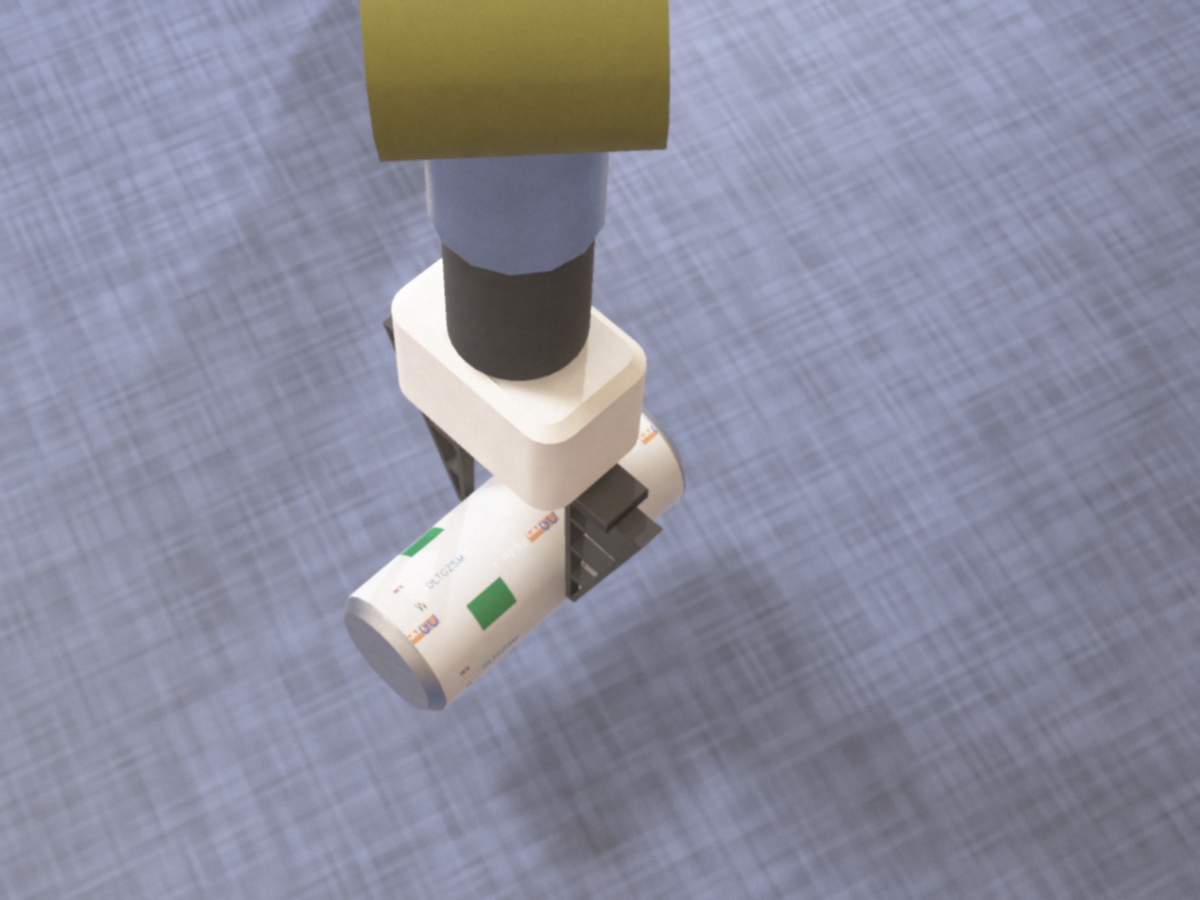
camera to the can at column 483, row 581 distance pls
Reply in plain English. The can at column 483, row 581 lies at roughly 65.3 centimetres from the camera.
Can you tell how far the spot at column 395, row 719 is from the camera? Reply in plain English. Looking through the camera, the spot at column 395, row 719 is about 76.7 centimetres away.
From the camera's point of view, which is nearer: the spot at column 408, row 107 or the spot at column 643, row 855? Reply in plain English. Measured from the camera, the closer of the spot at column 408, row 107 and the spot at column 643, row 855 is the spot at column 408, row 107.
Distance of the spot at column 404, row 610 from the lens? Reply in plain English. From the lens, the spot at column 404, row 610 is about 64.4 centimetres away.
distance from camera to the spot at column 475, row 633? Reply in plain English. The image puts the spot at column 475, row 633 at a depth of 65.1 centimetres.
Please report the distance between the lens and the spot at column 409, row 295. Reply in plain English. The camera is separated from the spot at column 409, row 295 by 56.9 centimetres.
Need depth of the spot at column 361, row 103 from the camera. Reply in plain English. From the lens, the spot at column 361, row 103 is about 91.1 centimetres away.
